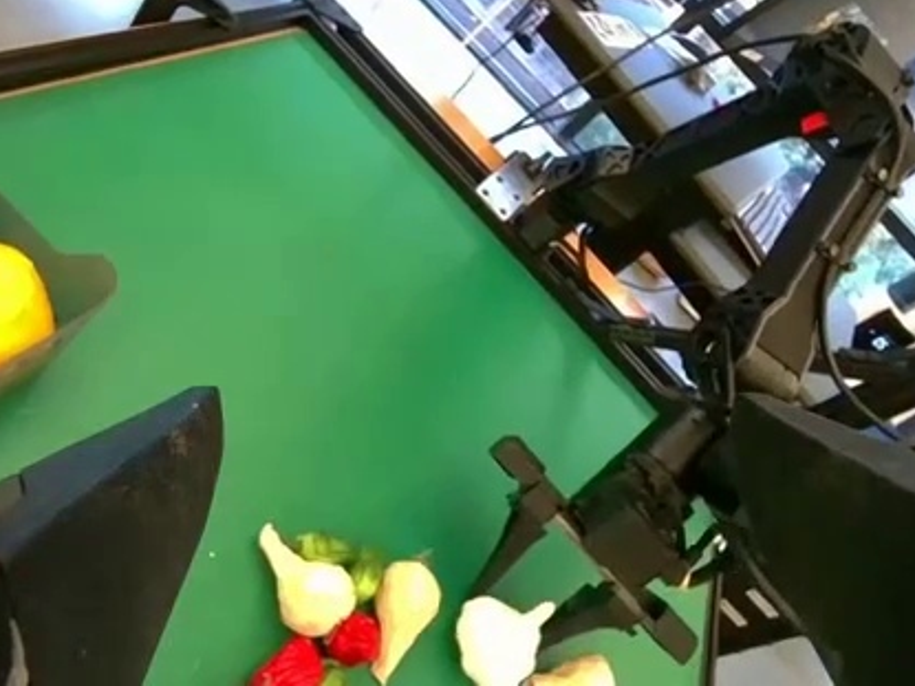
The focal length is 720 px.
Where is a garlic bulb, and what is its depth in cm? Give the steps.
Location: (497, 631)
Opposite edges: (458, 638), (537, 646)
Span in the image = √((537 − 458)² + (646 − 638)²) = 79 px
Physical span ≈ 5.3 cm
Depth = focal length × physical span / span in the image = 720 × 5.3 / 79 = 48.3 cm
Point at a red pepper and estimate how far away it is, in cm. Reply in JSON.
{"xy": [353, 640], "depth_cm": 39.6}
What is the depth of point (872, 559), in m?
0.077
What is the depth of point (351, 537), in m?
0.475
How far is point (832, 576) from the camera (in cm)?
8.3
